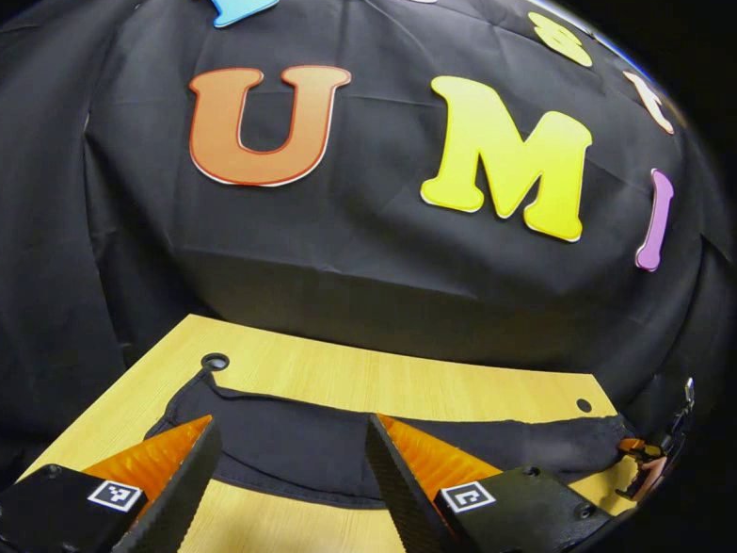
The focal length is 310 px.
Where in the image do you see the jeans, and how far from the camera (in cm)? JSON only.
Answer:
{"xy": [304, 447], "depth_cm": 33.7}

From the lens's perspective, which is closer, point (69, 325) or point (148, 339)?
point (69, 325)

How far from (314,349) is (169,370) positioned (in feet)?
0.967

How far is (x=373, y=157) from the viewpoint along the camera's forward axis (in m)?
0.481

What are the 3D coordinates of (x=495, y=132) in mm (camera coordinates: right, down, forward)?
(240, -290, 447)

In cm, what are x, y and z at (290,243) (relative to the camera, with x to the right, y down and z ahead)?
(-14.1, -7.0, 53.4)

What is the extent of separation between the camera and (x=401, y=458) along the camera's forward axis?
9.7cm

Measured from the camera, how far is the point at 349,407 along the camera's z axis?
446mm

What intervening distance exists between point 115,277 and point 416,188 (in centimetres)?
72.1

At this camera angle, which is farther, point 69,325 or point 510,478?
point 69,325

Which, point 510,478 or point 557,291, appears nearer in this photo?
point 510,478

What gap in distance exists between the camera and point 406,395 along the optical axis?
50.7cm

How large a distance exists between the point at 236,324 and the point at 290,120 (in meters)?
0.502

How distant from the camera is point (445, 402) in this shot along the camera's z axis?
50.4cm

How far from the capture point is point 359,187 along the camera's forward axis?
498mm

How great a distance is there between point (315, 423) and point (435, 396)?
9.55 inches

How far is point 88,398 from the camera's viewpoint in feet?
1.587

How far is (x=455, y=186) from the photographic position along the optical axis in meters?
0.491
